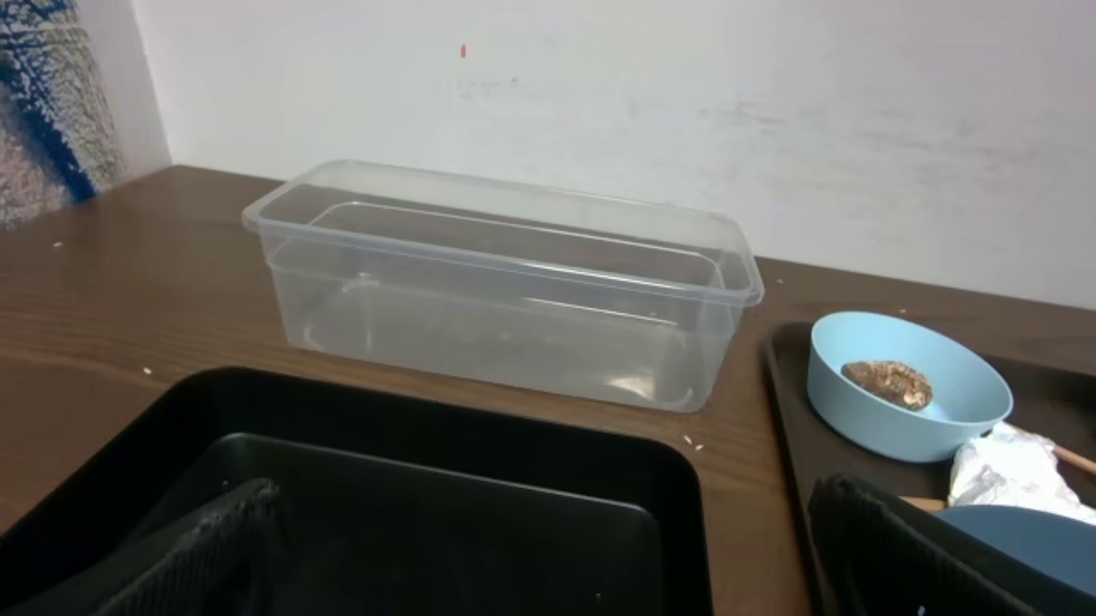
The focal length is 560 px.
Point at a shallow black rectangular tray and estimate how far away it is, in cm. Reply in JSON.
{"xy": [473, 512], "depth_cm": 28.4}
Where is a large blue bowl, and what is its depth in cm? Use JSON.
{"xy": [922, 435], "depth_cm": 32.0}
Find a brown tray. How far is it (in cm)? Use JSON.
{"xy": [1052, 392], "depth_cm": 43.5}
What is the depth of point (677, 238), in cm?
42.1
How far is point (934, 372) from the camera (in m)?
0.393
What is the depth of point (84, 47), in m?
0.534
